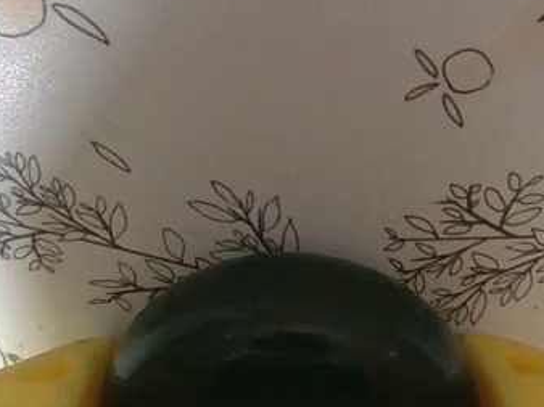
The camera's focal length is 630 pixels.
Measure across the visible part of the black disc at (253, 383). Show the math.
True size ≈ 4.7 cm
Edge pixels: (103, 383), (475, 383)
Size in pixels = 475 - 103 = 372 px
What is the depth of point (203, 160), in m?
0.08
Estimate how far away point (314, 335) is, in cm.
7.1
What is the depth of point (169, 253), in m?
0.08
